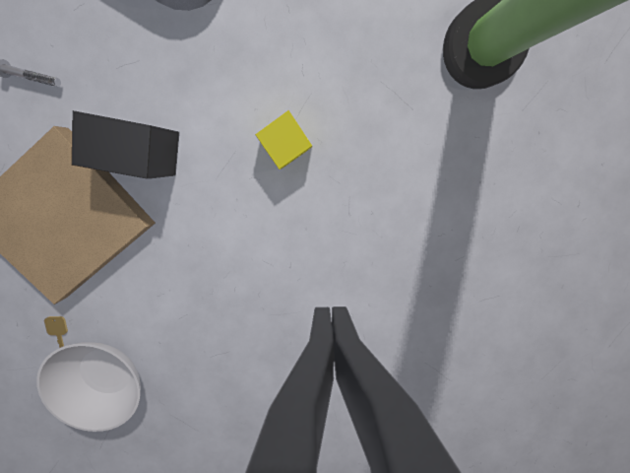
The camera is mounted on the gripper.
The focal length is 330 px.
What's farther from the viewpoint: the bowl at column 90, row 386 or the bolt at column 27, row 74? bowl
camera to the box at column 123, row 146 distance pls
Use cm. 32.1
Give the 3D distance separating the bolt at column 27, row 74 and the box at column 123, row 146. Use cm. 16.1
From where the camera is, is the block at column 283, row 140 the more distant one compared to the key at column 56, row 327? Yes or no? no
i need the depth for the surface at column 576, row 153
Use cm. 40.2
Estimate the camera's range to the surface at column 462, row 117. Use cm. 39.0
Answer this for the image: the surface at column 324, row 460 closer to the camera than the surface at column 607, row 84? Yes or no? no
